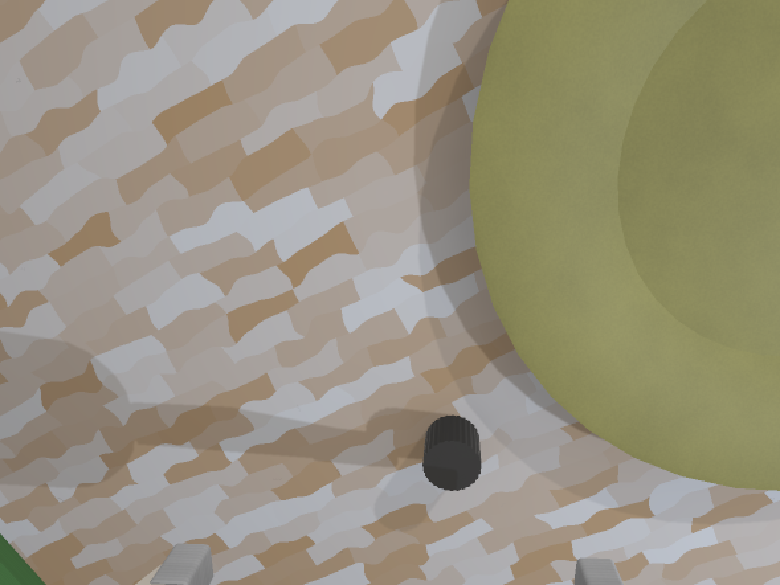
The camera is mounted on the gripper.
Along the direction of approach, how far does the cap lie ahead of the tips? roughly 0.037 m
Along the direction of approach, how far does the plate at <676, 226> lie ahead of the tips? roughly 0.047 m
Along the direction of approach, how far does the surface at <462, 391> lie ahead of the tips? roughly 0.055 m
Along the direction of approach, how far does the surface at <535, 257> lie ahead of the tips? roughly 0.041 m
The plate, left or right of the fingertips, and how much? right by 0.091 m
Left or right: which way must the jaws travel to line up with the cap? right
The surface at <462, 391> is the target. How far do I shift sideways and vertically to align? right by 0.023 m / up by 0.032 m
